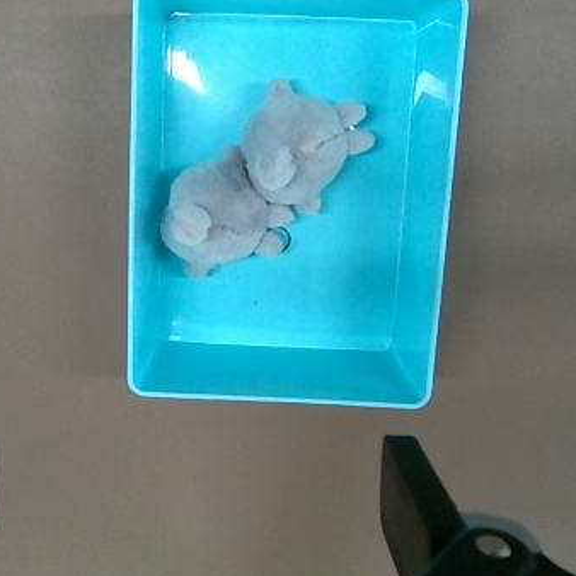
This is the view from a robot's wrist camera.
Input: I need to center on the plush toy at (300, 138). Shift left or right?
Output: Right.
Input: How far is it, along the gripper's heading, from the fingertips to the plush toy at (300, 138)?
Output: 359mm.
